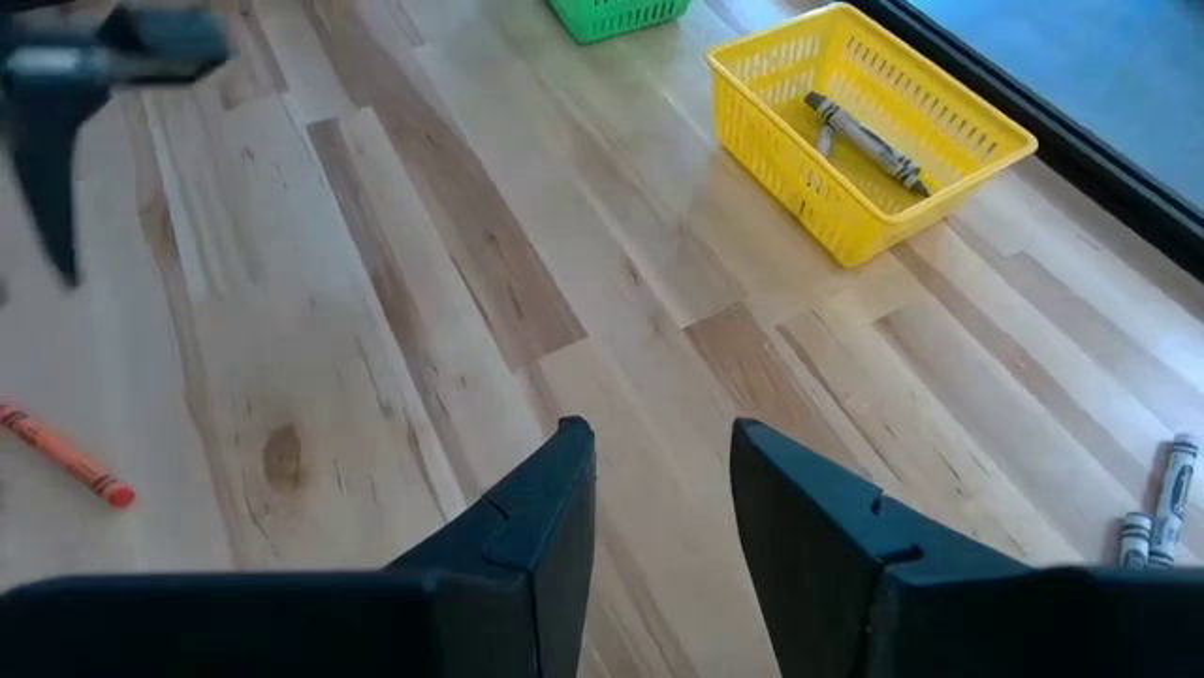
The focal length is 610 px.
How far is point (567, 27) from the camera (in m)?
0.446
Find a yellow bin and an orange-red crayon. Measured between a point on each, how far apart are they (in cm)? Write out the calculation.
Yellow bin: at (834, 55), depth ≈ 39.3 cm
Orange-red crayon: at (44, 439), depth ≈ 27.1 cm
Gap in the image plane ≈ 46.0 cm
Depth gap = 39.3 − 27.1 = 12.2 cm
Distance = √(gap in the image plane² + depth gap²) = √(46.0² + 12.2²) = 47.6 cm
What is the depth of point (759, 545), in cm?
9.0
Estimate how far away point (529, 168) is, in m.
0.377
